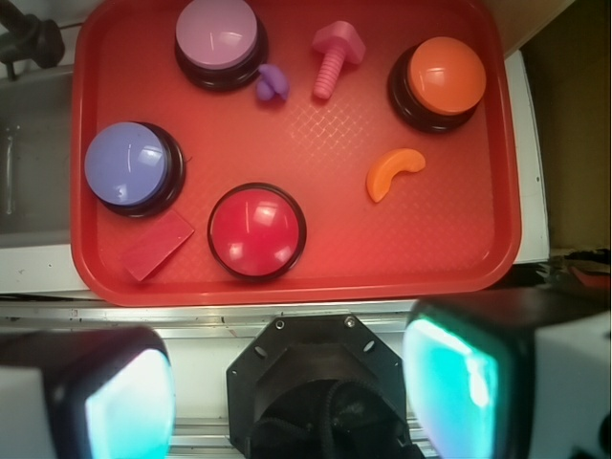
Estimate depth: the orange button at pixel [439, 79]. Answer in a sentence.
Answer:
The orange button at pixel [439, 79] appears at a camera distance of 10.5 in.
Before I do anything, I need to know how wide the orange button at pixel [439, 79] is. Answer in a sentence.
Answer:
From the image, the width of the orange button at pixel [439, 79] is estimated at 2.8 in.
